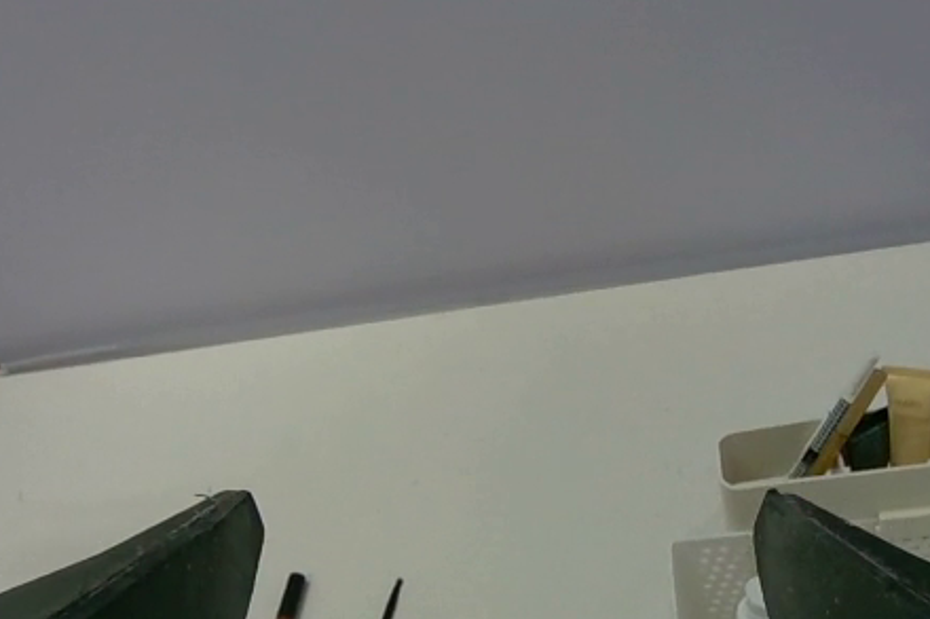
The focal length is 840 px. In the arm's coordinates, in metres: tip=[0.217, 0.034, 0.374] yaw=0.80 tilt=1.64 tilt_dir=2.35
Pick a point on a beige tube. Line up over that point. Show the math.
Beige tube: at (914, 413)
Going straight down, the gripper lands: below the image
Offset right in the image ≈ 0.152 m
Offset up in the image ≈ 0.206 m
Image right, in the arm's axes = (cos(yaw), sin(yaw)) = (cos(0.80), sin(0.80)) = (0.697, 0.717)
Image up, in the arm's axes = (-sin(yaw), cos(yaw)) = (-0.717, 0.697)
Move = offset right × image right + offset up × image up = 0.152 × (0.697, 0.717) + 0.206 × (-0.717, 0.697) = (-0.042, 0.253) m
Target = tip + move = (0.217, 0.034) + (-0.042, 0.253) = (0.175, 0.287) m
Distance to move = √((-0.042)² + 0.253²) = 0.256 m
Lined up to begin with (within 0.02 m)? 0.256 ≥ 0.02, so no
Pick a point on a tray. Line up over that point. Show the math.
Tray: at (704, 592)
Going straight down, the gripper lands: below the image
Offset right in the image ≈ 0.029 m
Offset up in the image ≈ 0.179 m
Image right, in the arm's axes = (cos(yaw), sin(yaw)) = (cos(0.80), sin(0.80)) = (0.697, 0.717)
Image up, in the arm's axes = (-sin(yaw), cos(yaw)) = (-0.717, 0.697)
Move = offset right × image right + offset up × image up = 0.029 × (0.697, 0.717) + 0.179 × (-0.717, 0.697) = (-0.108, 0.146) m
Target = tip + move = (0.217, 0.034) + (-0.108, 0.146) = (0.109, 0.180) m
Distance to move = √((-0.108)² + 0.146²) = 0.182 m
Lined up to begin with (within 0.02 m)? 0.182 ≥ 0.02, so no
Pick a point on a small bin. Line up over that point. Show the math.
Small bin: at (764, 459)
Going straight down, the gripper lands: below the image
Offset right in the image ≈ 0.076 m
Offset up in the image ≈ 0.220 m
Image right, in the arm's axes = (cos(yaw), sin(yaw)) = (cos(0.80), sin(0.80)) = (0.697, 0.717)
Image up, in the arm's axes = (-sin(yaw), cos(yaw)) = (-0.717, 0.697)
Move = offset right × image right + offset up × image up = 0.076 × (0.697, 0.717) + 0.220 × (-0.717, 0.697) = (-0.105, 0.208) m
Target = tip + move = (0.217, 0.034) + (-0.105, 0.208) = (0.112, 0.242) m
Distance to move = √((-0.105)² + 0.208²) = 0.233 m
Lined up to begin with (within 0.02 m)? 0.233 ≥ 0.02, so no
